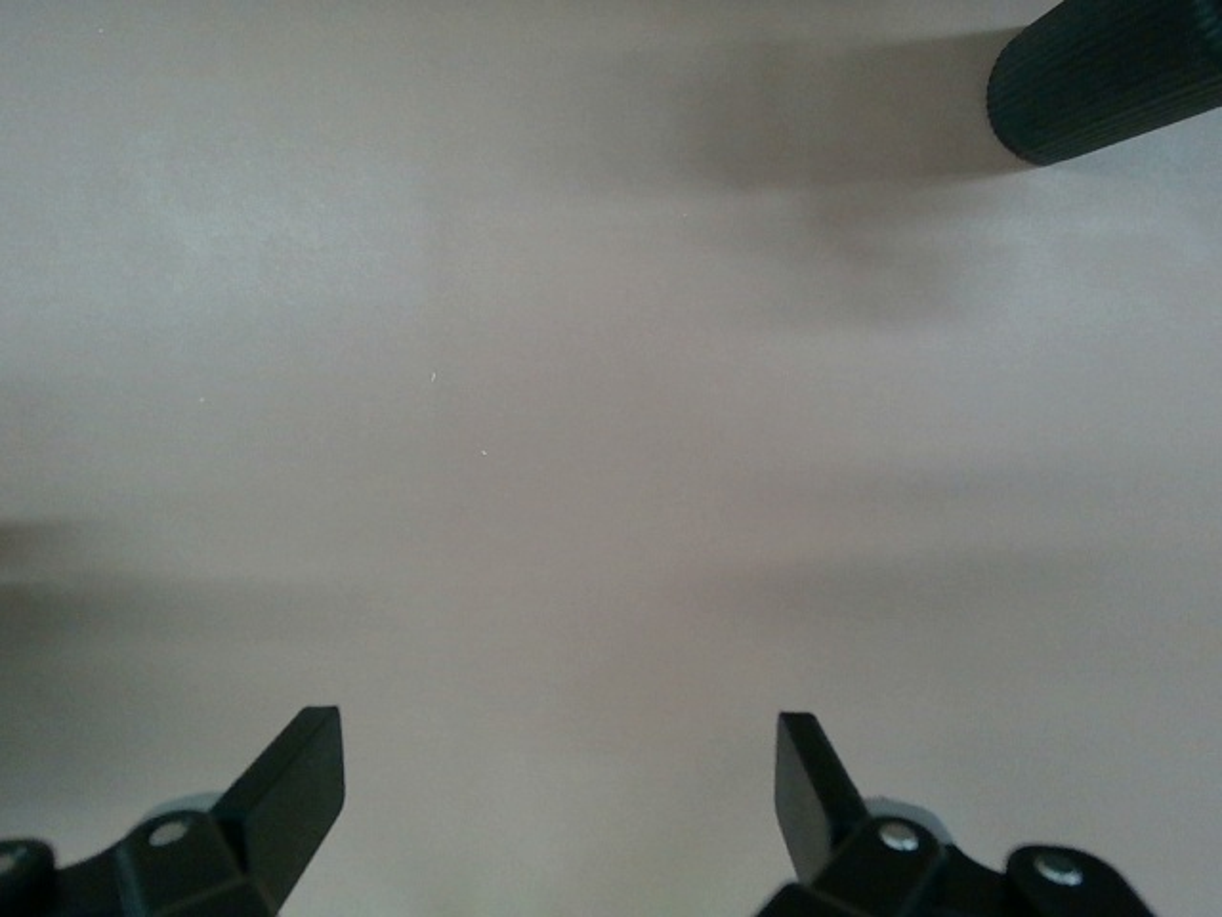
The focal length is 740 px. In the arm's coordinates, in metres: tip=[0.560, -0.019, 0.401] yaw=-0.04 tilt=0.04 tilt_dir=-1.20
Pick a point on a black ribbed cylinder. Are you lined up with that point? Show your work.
Black ribbed cylinder: pixel (1104, 71)
Spot straight below the gripper: (587, 458)
Offset right in the image ~ 0.278 m
Offset up in the image ~ 0.225 m
Image right, in the arm's axes = (cos(yaw), sin(yaw)) = (cos(-0.04), sin(-0.04)) = (0.999, -0.040)
Image up, in the arm's axes = (-sin(yaw), cos(yaw)) = (0.040, 0.999)
Move = offset right * image right + offset up * image up = 0.278 * (0.999, -0.040) + 0.225 * (0.040, 0.999) = (0.287, 0.214) m
Target = tip + move = (0.560, -0.019) + (0.287, 0.214) = (0.847, 0.195) m
Distance to move = sqrt(0.287**2 + 0.214**2) = 0.358 m
Lined up (within 0.02 m)? 0.358 >= 0.02, so no
